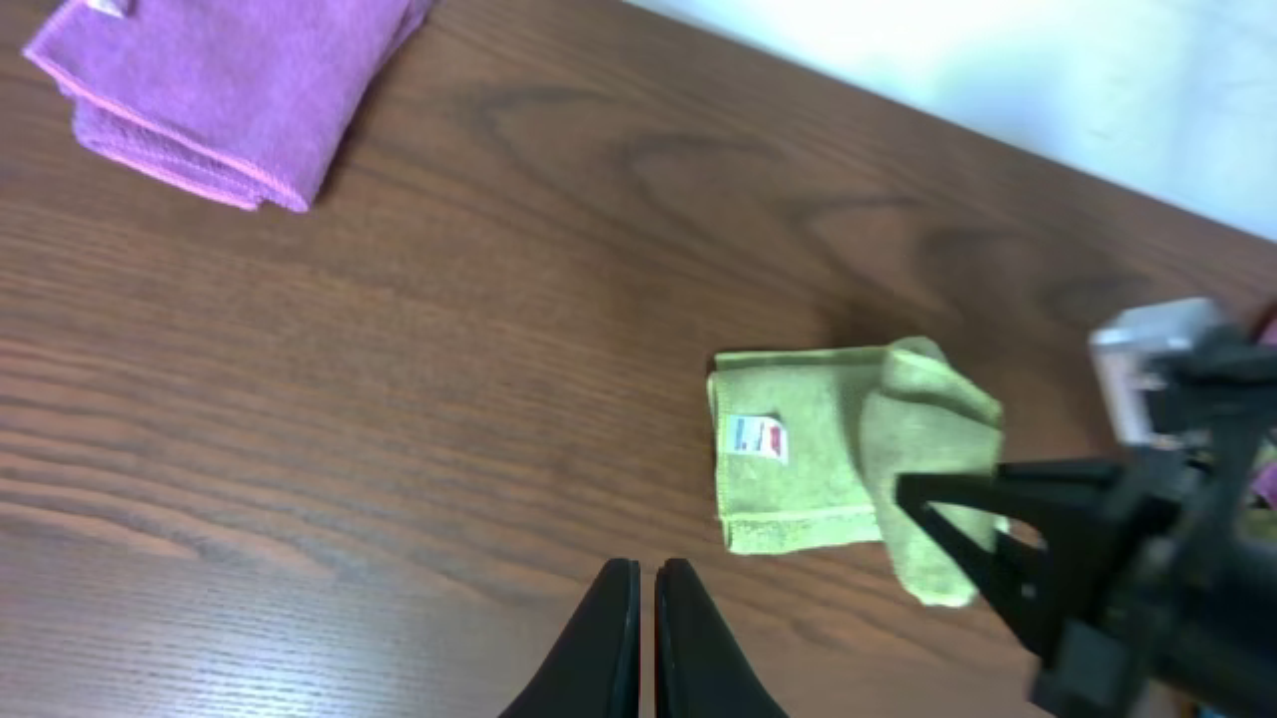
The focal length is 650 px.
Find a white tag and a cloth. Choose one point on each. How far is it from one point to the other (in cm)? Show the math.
White tag: at (755, 431), depth ≈ 35.4 cm
Cloth: at (214, 86), depth ≈ 28.5 cm
Gap across the image ≈ 29.9 cm
Depth gap = 35.4 − 28.5 = 6.9 cm
Total distance = √(gap across the image² + depth gap²) = √(29.9² + 6.9²) = 30.7 cm
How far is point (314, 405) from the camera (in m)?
0.317
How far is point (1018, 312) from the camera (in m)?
0.443
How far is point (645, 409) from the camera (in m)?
0.362
